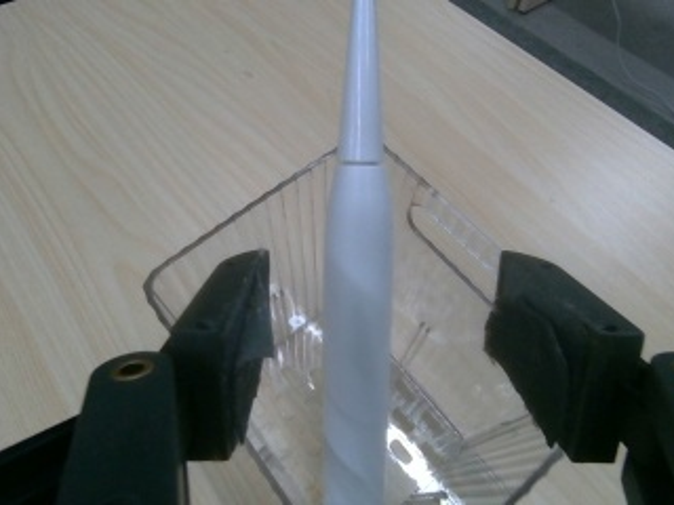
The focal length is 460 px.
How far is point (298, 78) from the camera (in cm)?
34.3
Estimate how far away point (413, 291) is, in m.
0.189
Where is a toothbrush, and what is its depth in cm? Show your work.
Location: (359, 226)
Opposite edges: (325, 252), (390, 252)
Size in the image = 390 − 325 = 65 px
Actual size ≈ 2.1 cm
Depth = focal length × actual size ÷ size in the image = 460 × 2.1 ÷ 65 = 14.9 cm
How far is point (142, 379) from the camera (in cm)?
6.3
